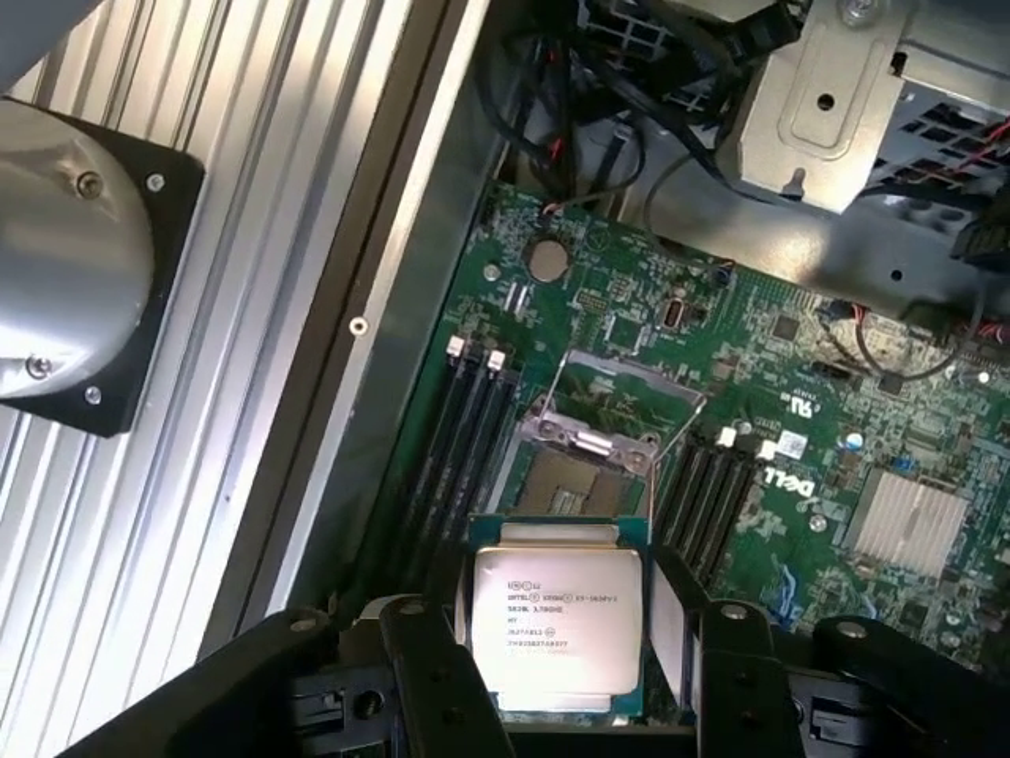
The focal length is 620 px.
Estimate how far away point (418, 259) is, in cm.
23.4
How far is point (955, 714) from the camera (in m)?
0.078
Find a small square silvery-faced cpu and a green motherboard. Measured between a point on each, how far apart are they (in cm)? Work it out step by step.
Small square silvery-faced cpu: at (556, 632), depth: about 13.6 cm
Green motherboard: at (849, 446), depth: about 29.7 cm
Offset across the image: about 15.7 cm
Depth offset = 29.7 - 13.6 = 16.1 cm
Total distance = sqrt(offset across the image^2 + depth offset^2) = sqrt(15.7^2 + 16.1^2) = 22.5 cm
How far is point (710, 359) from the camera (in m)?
0.305
